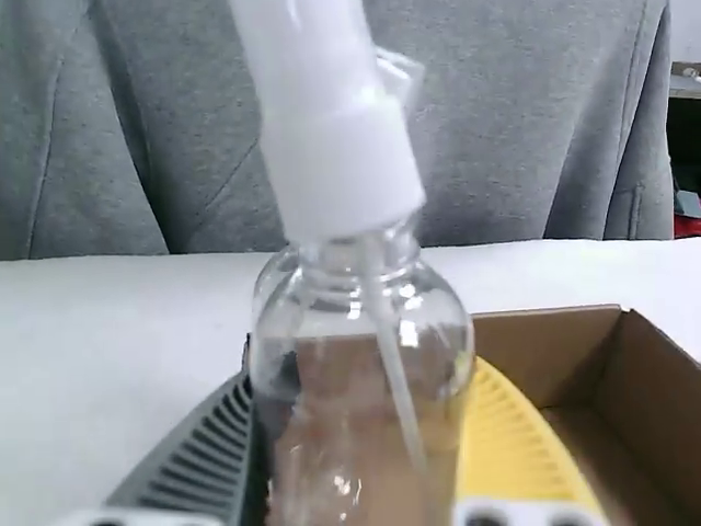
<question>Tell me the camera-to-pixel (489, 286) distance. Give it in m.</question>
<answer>0.320m</answer>
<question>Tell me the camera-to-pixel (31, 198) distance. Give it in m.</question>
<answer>0.333m</answer>
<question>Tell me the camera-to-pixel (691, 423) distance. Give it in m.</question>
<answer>0.171m</answer>
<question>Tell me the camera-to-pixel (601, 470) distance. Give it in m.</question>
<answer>0.192m</answer>
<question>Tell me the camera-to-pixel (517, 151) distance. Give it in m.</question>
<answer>0.364m</answer>
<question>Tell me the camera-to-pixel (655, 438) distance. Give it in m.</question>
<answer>0.185m</answer>
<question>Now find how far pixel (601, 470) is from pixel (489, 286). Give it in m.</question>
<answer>0.144m</answer>
